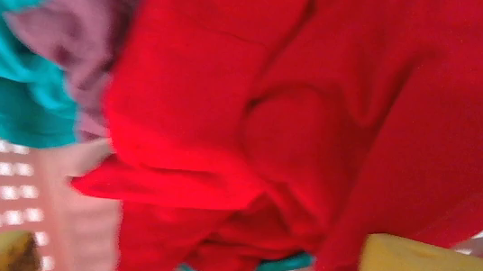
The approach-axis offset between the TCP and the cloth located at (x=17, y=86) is 0.13 m.
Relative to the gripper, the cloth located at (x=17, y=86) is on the left.
